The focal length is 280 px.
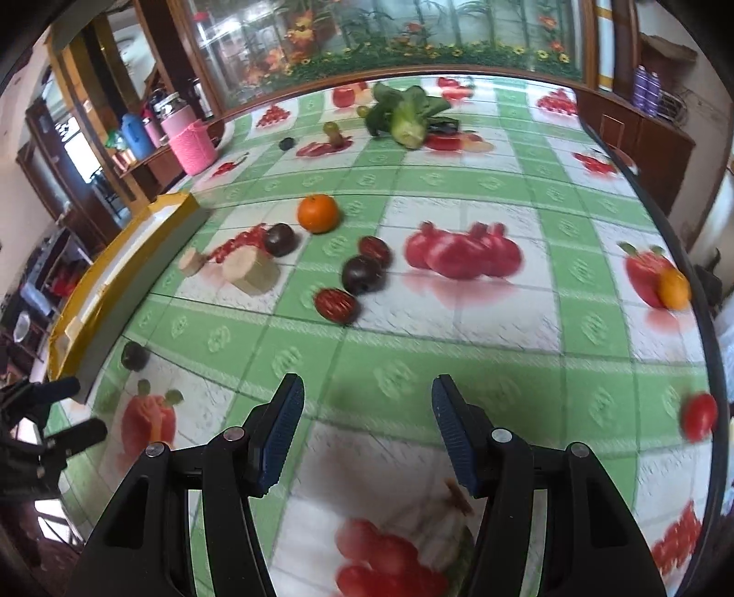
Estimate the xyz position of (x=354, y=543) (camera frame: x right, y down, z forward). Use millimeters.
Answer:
(-5, 115, 101)

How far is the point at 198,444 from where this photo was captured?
0.144m

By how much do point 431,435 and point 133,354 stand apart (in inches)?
9.49

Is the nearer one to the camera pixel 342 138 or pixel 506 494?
pixel 506 494

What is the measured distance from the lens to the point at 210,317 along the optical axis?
207mm

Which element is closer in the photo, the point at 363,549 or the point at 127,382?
the point at 363,549

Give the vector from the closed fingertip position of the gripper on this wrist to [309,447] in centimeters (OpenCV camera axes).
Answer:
(-3.1, 3.9, 0.6)

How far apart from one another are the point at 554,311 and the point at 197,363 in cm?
25.1

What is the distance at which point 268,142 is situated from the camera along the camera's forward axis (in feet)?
1.457

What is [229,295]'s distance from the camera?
0.710ft

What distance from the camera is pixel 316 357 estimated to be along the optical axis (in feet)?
0.550

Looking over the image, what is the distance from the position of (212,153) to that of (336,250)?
45.7 cm

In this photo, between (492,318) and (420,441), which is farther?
(492,318)

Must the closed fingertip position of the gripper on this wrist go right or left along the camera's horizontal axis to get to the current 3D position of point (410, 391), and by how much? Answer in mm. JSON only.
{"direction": "right", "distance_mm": 23}

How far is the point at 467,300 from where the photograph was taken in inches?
6.64

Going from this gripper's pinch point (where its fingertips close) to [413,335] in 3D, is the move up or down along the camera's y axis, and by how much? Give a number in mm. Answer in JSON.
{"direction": "up", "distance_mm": 20}

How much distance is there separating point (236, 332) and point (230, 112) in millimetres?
1477

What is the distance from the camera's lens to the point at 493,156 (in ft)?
0.871

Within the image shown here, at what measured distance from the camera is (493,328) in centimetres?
15.4

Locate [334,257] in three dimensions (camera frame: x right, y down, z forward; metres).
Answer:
(-0.023, -0.038, 0.214)

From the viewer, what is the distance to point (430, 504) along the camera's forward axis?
0.107 metres

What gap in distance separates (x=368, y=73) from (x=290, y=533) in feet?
4.301

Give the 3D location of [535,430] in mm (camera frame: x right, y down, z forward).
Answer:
(87, 63, 115)

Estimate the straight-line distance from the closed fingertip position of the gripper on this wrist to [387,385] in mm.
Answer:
23

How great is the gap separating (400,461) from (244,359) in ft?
0.392

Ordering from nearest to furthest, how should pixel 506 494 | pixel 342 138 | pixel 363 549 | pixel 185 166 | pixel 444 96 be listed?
pixel 506 494 < pixel 363 549 < pixel 342 138 < pixel 444 96 < pixel 185 166

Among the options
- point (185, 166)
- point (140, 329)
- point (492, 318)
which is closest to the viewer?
point (492, 318)
